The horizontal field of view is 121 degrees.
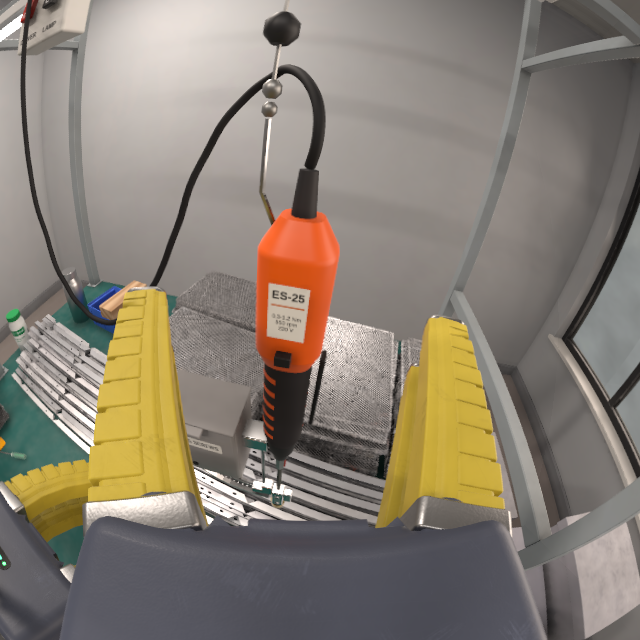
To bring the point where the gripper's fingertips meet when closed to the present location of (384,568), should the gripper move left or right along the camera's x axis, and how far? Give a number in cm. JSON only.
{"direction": "right", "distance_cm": 2.3}

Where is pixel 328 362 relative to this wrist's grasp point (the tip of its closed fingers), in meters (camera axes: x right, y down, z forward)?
(0.034, 0.103, 0.648)

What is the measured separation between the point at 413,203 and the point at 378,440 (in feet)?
4.79

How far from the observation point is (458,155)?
4.702ft

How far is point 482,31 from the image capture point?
3.129ft

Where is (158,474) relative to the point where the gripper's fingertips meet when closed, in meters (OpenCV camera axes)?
(-0.023, 0.024, -0.093)

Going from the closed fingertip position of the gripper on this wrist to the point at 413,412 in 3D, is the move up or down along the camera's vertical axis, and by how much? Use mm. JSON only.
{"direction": "down", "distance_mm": 32}

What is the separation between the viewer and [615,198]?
120.1 centimetres

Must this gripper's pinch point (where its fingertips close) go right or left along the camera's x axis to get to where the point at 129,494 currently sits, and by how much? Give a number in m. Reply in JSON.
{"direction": "left", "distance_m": 0.027}

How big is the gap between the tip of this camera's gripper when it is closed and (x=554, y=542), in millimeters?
507

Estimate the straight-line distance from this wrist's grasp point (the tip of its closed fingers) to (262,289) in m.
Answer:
0.04

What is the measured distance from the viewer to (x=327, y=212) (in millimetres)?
1751

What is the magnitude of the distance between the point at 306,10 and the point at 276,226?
1861 mm

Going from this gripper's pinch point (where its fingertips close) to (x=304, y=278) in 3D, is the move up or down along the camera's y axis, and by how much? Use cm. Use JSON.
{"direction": "up", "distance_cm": 3.0}

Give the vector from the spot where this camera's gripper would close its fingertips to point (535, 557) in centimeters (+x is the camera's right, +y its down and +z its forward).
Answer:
(35.8, 37.3, 14.5)

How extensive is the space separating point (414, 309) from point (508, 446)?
5.363 ft

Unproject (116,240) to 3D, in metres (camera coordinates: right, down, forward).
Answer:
(-1.638, -0.640, 2.008)

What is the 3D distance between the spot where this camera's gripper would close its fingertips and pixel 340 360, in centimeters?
67.2

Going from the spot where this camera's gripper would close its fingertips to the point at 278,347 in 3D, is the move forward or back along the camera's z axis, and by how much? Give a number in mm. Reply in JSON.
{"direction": "forward", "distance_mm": 36}

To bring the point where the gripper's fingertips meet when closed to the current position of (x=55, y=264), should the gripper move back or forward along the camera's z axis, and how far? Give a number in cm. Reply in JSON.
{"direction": "forward", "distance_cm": 9.4}
